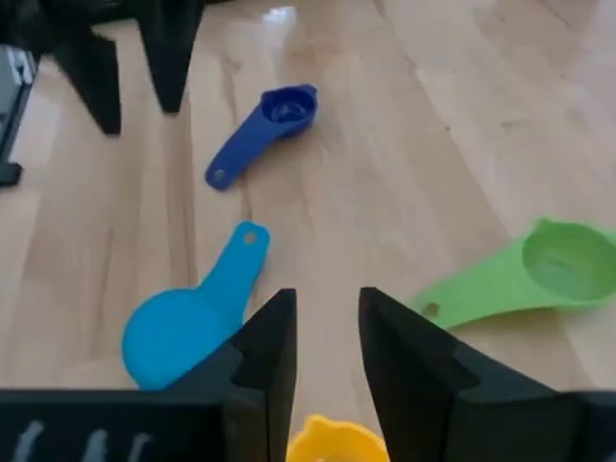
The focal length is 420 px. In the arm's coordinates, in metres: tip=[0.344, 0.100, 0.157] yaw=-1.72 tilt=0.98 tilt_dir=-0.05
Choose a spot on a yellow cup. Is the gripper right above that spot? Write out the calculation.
Yellow cup: at (330, 442)
Going straight down, the gripper lands at: (341, 414)
Offset right in the image ≈ -0.006 m
Offset up in the image ≈ -0.012 m
Image right, in the arm's axes = (cos(yaw), sin(yaw)) = (cos(-1.72), sin(-1.72)) = (-0.149, -0.989)
Image up, in the arm's axes = (-sin(yaw), cos(yaw)) = (0.989, -0.149)
Move = offset right × image right + offset up × image up = -0.006 × (-0.149, -0.989) + (-0.012) × (0.989, -0.149) = (-0.011, 0.008) m
New position = tip + move = (0.344, 0.100) + (-0.011, 0.008) = (0.333, 0.108) m
Distance to move = √((-0.011)² + 0.008²) = 0.014 m
Lined up (within 0.02 m)? 0.014 < 0.02, so yes
